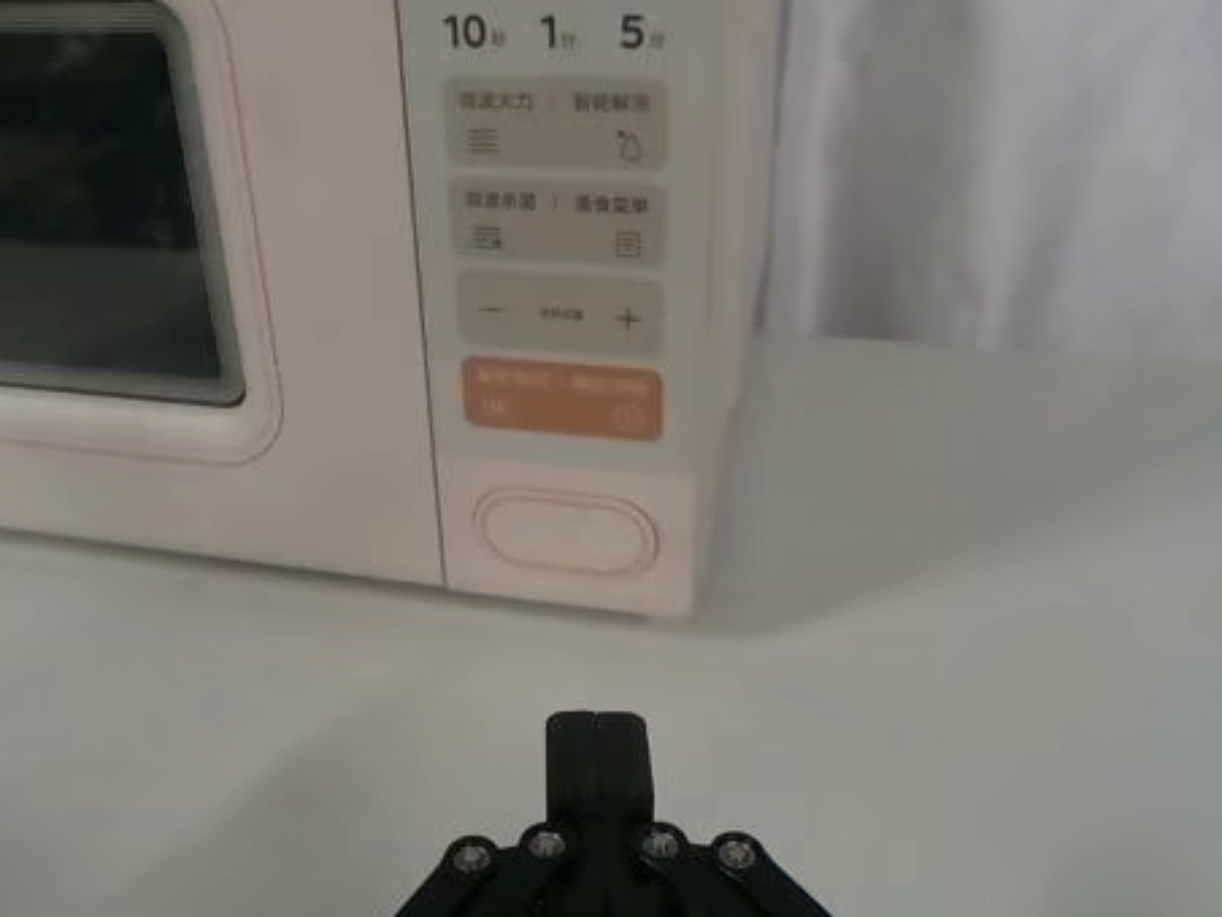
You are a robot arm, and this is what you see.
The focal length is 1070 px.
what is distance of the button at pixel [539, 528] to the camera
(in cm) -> 32.8 cm
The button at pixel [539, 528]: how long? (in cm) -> 5.5 cm
